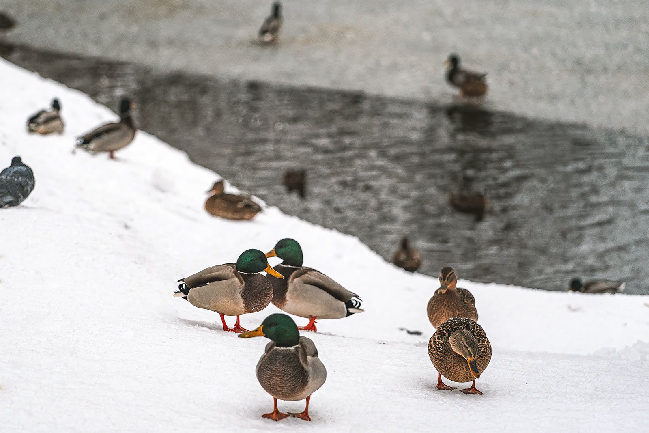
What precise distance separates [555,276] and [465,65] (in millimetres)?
16856

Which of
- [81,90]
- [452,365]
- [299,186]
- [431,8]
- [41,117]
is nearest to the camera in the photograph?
[452,365]

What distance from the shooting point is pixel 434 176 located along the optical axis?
22.4 meters

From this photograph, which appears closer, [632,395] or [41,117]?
[632,395]

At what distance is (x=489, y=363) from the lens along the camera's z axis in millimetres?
8961

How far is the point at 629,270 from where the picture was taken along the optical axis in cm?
1719

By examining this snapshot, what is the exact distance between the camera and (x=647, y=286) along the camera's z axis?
16375 millimetres

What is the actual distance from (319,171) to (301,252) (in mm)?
12753

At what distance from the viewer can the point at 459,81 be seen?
97.1 feet

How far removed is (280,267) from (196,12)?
1261 inches

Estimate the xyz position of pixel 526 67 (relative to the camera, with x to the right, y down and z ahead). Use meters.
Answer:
(4.54, -3.35, 32.69)

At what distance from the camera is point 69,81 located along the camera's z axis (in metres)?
31.2

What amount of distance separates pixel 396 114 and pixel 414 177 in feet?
20.2

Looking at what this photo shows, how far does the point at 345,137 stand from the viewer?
84.3 feet

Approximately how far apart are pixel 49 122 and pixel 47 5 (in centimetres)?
2723

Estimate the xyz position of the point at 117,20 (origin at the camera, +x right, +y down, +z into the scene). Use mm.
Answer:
(-5748, -5438, 40437)

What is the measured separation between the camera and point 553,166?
2345cm

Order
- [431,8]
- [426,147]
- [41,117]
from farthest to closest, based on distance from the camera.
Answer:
[431,8]
[426,147]
[41,117]

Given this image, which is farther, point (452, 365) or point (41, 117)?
point (41, 117)

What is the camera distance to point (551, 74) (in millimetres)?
31828

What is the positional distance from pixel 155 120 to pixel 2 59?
4277 mm

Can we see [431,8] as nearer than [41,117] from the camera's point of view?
No

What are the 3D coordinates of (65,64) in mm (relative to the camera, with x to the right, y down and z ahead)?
(-6118, -3584, 34344)
